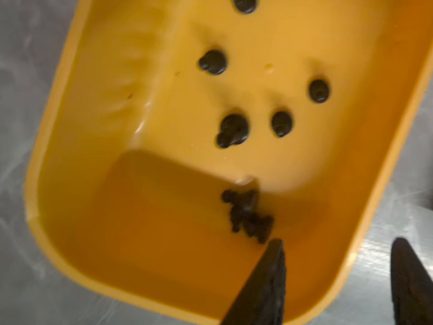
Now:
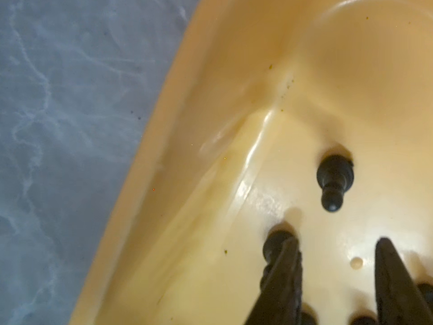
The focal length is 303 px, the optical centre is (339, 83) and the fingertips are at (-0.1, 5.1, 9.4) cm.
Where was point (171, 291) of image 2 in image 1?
[136, 103]
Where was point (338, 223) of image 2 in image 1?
[253, 41]
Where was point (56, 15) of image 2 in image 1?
out of view
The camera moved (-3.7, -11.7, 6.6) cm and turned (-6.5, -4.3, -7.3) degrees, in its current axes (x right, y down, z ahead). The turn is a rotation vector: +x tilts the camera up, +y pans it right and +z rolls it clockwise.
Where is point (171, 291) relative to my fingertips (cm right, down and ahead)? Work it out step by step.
Same point in image 1: (136, 103)
Lens distortion: small
Without the rotation = (136, 103) rotated by (6.5, 4.3, 7.3) degrees = (168, 45)
Shift in y = 45 − 291 = -246 px
Pixels from centre = 45 − 83 = -38 px
Depth = (focal length × move down − pixels from centre × move ahead) ÷ shift = (303 × (-11.7) − (-38) × 6.6) ÷ (-246) = (-3545.1 − (-250.8)) ÷ (-246) = -3294.3 ÷ (-246) = 13.4 cm
Right of the camera ≈ -7.4 cm
Down from the camera ≈ 8.6 cm
Offset = (right, down, depth) − fingertips = (-7.4, 8.6, 13.4) − (-0.1, 5.1, 9.4) = (-7.3, 3.5, 4.0) cm
Would the fingertips close on that exact spot? no
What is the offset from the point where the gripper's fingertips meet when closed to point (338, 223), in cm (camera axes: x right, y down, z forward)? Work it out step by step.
Same point in image 1: (253, 41)
Lens distortion: small
Without the rotation = (253, 41) rotated by (6.5, 4.3, 7.3) degrees = (284, -3)
Shift in y = -3 − 223 = -226 px
Pixels from centre = -3 − 83 = -86 px
Depth = (focal length × move down − pixels from centre × move ahead) ÷ shift = (303 × (-11.7) − (-86) × 6.6) ÷ (-226) = (-3545.1 − (-567.6)) ÷ (-226) = -2977.5 ÷ (-226) = 13.2 cm
Right of the camera ≈ -0.1 cm
Down from the camera ≈ 5.7 cm
Offset = (right, down, depth) − fingertips = (-0.1, 5.7, 13.2) − (-0.1, 5.1, 9.4) = (0.0, 0.6, 3.8) cm
Would the fingertips close on that exact spot? no
